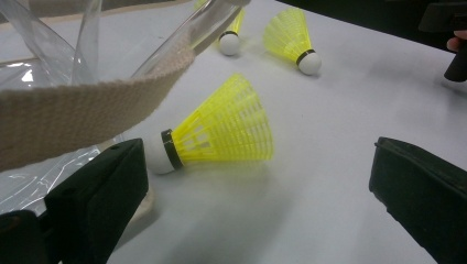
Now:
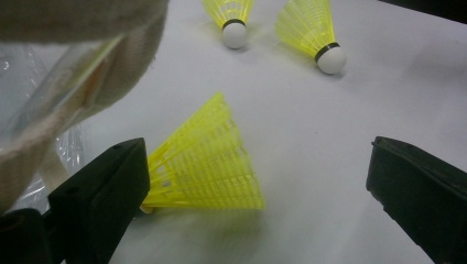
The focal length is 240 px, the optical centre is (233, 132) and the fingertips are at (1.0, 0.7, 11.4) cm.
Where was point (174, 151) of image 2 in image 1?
[206, 113]
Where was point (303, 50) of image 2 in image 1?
[286, 56]
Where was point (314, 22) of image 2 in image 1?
[294, 33]
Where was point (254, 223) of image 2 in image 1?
[263, 174]
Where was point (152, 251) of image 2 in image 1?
[186, 195]
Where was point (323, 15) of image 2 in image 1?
[301, 28]
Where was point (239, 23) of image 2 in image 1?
[233, 34]
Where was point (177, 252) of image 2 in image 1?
[207, 194]
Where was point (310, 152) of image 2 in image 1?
[299, 128]
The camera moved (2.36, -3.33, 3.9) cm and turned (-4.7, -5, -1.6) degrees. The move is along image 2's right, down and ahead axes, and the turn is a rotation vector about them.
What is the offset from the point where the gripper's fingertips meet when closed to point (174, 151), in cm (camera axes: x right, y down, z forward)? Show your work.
Match in image 1: (206, 113)
Lens distortion: small
With the camera's turn undone = (206, 113) rotated by (4.7, 5, 1.6) degrees = (228, 93)
Shift in y = 93 - 151 = -58 px
Pixels from centre = 93 - 132 = -39 px
Depth = (focal length · move down - pixels from centre · move ahead) / shift = (240 · (-3.33) - (-39) · 3.9) / (-58) = (-799.2 - (-152.1)) / (-58) = -647.1 / (-58) = 11.2 cm
Right of the camera = (x - centre x) · depth / focal length = (174 - 233) · 11.2 / 240 = -2.8 cm
Down from the camera = (y - centre y) · depth / focal length = (151 - 132) · 11.2 / 240 = 0.9 cm
From the fingertips = (right, down, depth) - fingertips = (-2.8, 0.9, 11.2) - (1.0, 0.7, 11.4) = (-3.8, 0.2, -0.2) cm
If I closed now, would that point be between the fingertips? maybe
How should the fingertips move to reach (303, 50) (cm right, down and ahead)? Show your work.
Match in image 1: (286, 56)
Lens distortion: small
With the camera's turn undone = (286, 56) rotated by (4.7, 5, 1.6) degrees = (313, 33)
Shift in y = 33 - 50 = -17 px
Pixels from centre = 33 - 132 = -99 px
Depth = (focal length · move down - pixels from centre · move ahead) / shift = (240 · (-3.33) - (-99) · 3.9) / (-17) = (-799.2 - (-386.1)) / (-17) = -413.1 / (-17) = 24.3 cm
Right of the camera = (x - centre x) · depth / focal length = (303 - 233) · 24.3 / 240 = 7.1 cm
Down from the camera = (y - centre y) · depth / focal length = (50 - 132) · 24.3 / 240 = -8.3 cm
From the fingertips = (right, down, depth) - fingertips = (7.1, -8.3, 24.3) - (1.0, 0.7, 11.4) = (6.1, -9.0, 12.9) cm
If I closed now, would that point be between the fingertips? no
